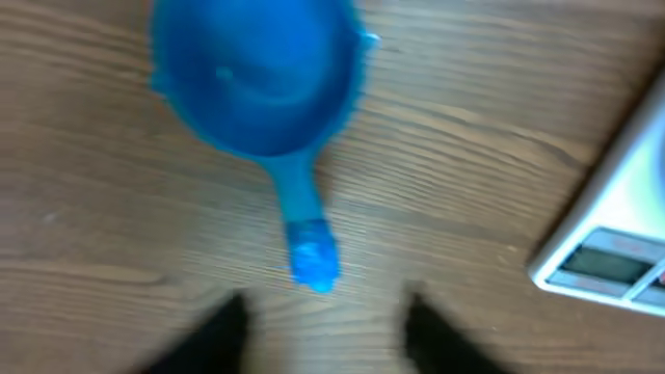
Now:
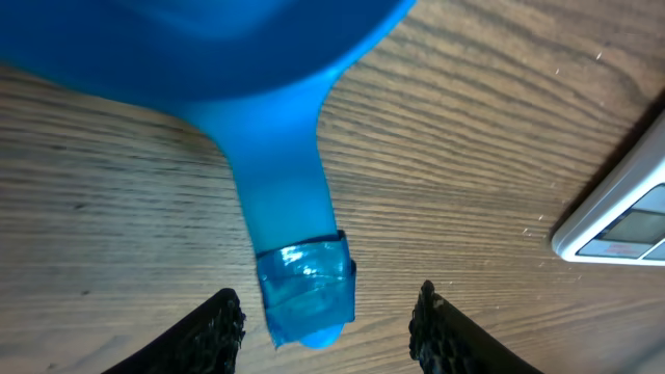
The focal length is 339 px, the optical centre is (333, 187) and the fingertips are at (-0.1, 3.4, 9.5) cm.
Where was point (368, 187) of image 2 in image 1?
[366, 209]
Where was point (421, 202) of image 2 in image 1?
[406, 223]
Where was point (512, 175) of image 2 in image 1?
[476, 211]
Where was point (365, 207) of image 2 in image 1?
[366, 222]
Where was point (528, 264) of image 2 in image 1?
[510, 288]
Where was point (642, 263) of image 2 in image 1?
[630, 305]
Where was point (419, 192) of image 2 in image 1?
[403, 216]
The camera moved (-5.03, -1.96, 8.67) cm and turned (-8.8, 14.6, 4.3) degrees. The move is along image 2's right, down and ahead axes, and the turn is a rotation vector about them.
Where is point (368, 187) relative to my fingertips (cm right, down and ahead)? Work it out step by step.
Same point in image 1: (366, 209)
Lens distortion: small
With the camera's turn undone = (366, 209) rotated by (8.8, -14.6, -4.3) degrees = (279, 157)
Parallax in x = 279 - 368 = -89 px
Pixels from centre = 279 - 333 = -54 px
Depth = (focal length * move right - pixels from centre * move ahead) / parallax = (339 * (-5.03) - (-54) * 8.67) / (-89) = (-1705.17 - (-468.18)) / (-89) = -1236.99 / (-89) = 13.9 cm
Right of the camera = (x - centre x) * depth / focal length = (368 - 333) * 13.9 / 339 = 1.4 cm
Down from the camera = (y - centre y) * depth / focal length = (187 - 187) * 13.9 / 339 = 0.0 cm
Offset = (right, down, depth) - fingertips = (1.4, 0.0, 13.9) - (-0.1, 3.4, 9.5) = (1.5, -3.4, 4.4) cm
If I closed now, would that point be between the fingertips? no
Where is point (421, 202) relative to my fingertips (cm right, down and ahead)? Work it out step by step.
Same point in image 1: (406, 223)
Lens distortion: small
With the camera's turn undone = (406, 223) rotated by (8.8, -14.6, -4.3) degrees = (319, 168)
Parallax in x = 319 - 421 = -102 px
Pixels from centre = 319 - 333 = -14 px
Depth = (focal length * move right - pixels from centre * move ahead) / parallax = (339 * (-5.03) - (-14) * 8.67) / (-102) = (-1705.17 - (-121.38)) / (-102) = -1583.79 / (-102) = 15.5 cm
Right of the camera = (x - centre x) * depth / focal length = (421 - 333) * 15.5 / 339 = 4.0 cm
Down from the camera = (y - centre y) * depth / focal length = (202 - 187) * 15.5 / 339 = 0.7 cm
Offset = (right, down, depth) - fingertips = (4.0, 0.7, 15.5) - (-0.1, 3.4, 9.5) = (4.1, -2.7, 6.0) cm
If I closed now, would that point be between the fingertips? no
